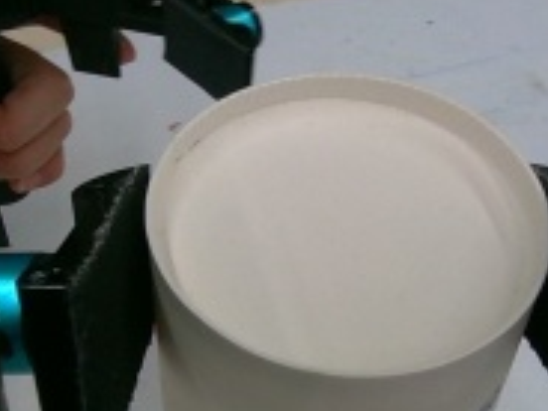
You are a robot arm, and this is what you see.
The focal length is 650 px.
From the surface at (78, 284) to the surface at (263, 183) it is 3.2 centimetres.
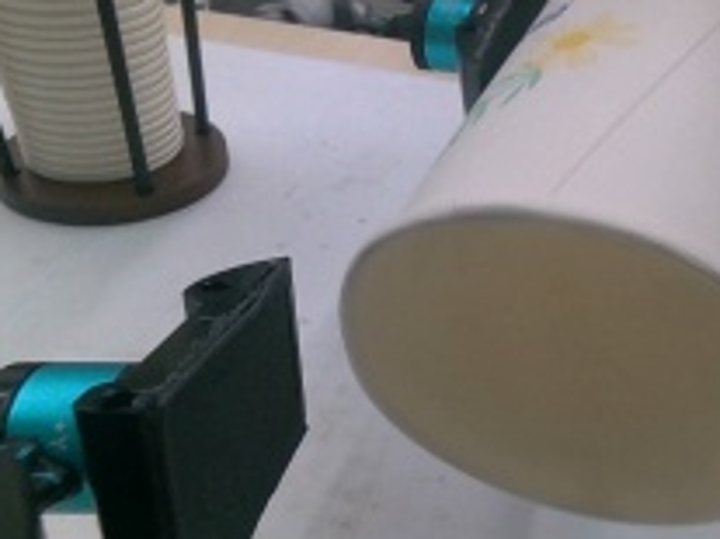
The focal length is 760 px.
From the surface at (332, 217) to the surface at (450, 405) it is 27.7 centimetres.
